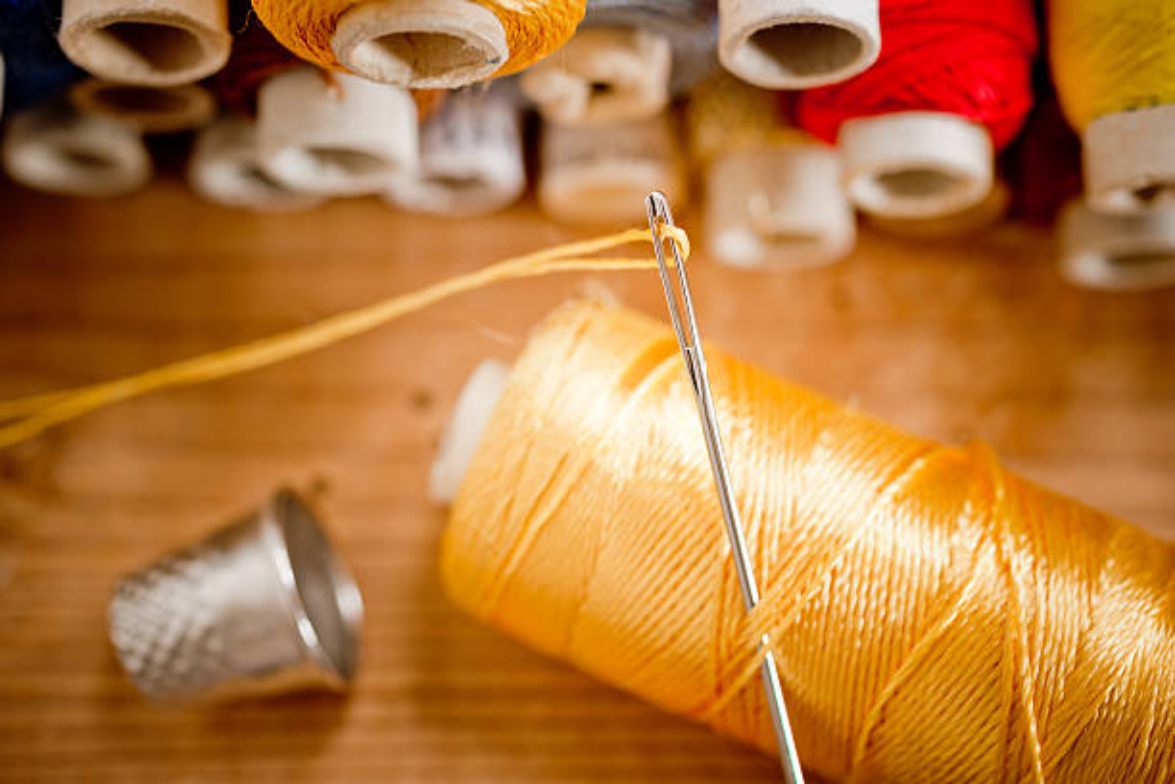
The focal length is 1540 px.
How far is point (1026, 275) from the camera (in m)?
0.172
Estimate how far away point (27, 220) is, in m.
0.173
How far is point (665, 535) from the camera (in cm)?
13.6
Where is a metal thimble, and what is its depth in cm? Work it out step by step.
Position in the image: (240, 612)
Edges: (114, 644), (354, 583)
Apparent size = sqrt((354 - 114)**2 + (644 - 583)**2) = 248 px
Actual size ~ 2.4 cm
Depth = focal length * actual size / apparent size = 1540 * 2.4 / 248 = 14.9 cm
